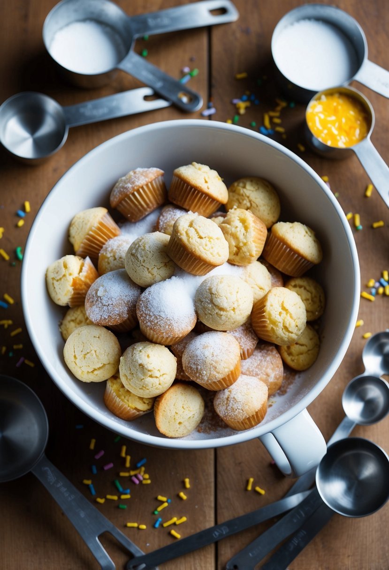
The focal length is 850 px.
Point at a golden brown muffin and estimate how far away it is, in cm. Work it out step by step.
Pixel: (293, 248)
Edges: (268, 236), (320, 261)
Size in pixels = sqrt((320 - 268)^2 + (261 - 236)^2) = 58 px
True size ≈ 4.5 cm
Distance = focal length * true size / size in pixels = 850 * 4.5 / 58 = 65.9 cm
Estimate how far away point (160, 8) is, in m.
0.791
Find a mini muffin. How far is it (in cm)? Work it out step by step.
Pixel: (166, 311)
Edges: (161, 343), (171, 277)
Size in pixels = sqrt((171 - 161)^2 + (343 - 277)^2) = 67 px
True size ≈ 4.8 cm
Distance = focal length * true size / size in pixels = 850 * 4.8 / 67 = 60.9 cm
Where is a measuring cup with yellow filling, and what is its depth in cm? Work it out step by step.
Pixel: (346, 131)
Edges: (317, 93), (388, 207)
Size in pixels = sqrt((388 - 317)^2 + (207 - 93)^2) = 134 px
True size ≈ 12.0 cm
Distance = focal length * true size / size in pixels = 850 * 12.0 / 134 = 76.1 cm
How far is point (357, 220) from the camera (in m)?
0.754
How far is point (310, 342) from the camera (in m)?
0.654
